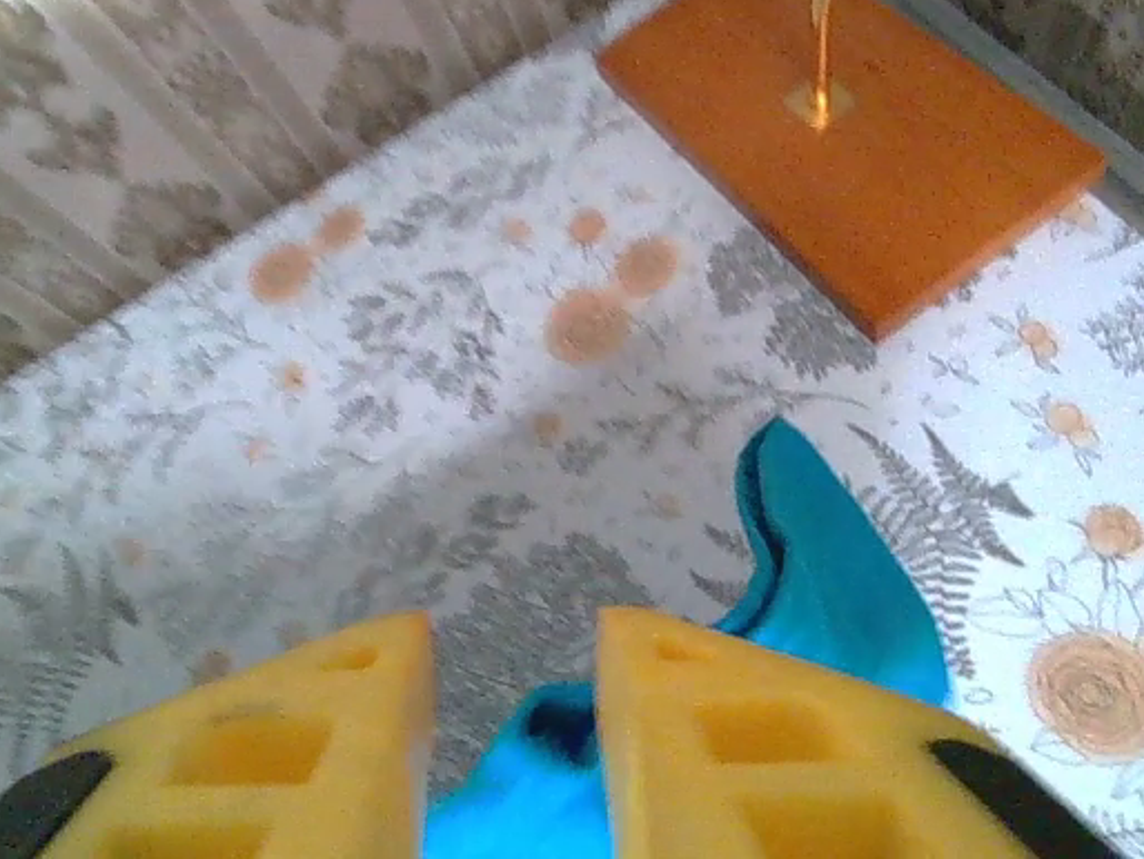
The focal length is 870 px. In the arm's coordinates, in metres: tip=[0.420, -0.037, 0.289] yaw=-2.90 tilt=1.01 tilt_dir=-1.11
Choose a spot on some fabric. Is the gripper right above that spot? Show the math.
Fabric: pixel (466, 390)
Where the gripper would land: (748, 776)
Offset right in the image: about -0.107 m
Offset up in the image: about 0.168 m
Image right, in the arm's axes = (cos(yaw), sin(yaw)) = (cos(-2.90), sin(-2.90)) = (-0.971, -0.239)
Image up, in the arm's axes = (-sin(yaw), cos(yaw)) = (0.239, -0.971)
Move = offset right * image right + offset up * image up = -0.107 * (-0.971, -0.239) + 0.168 * (0.239, -0.971) = (0.144, -0.138) m
Goal = tip + move = (0.420, -0.037) + (0.144, -0.138) = (0.564, -0.175) m
Length of the move = sqrt(0.144^2 + (-0.138)^2) = 0.199 m
Lined up (within 0.02 m)? 0.199 >= 0.02, so no
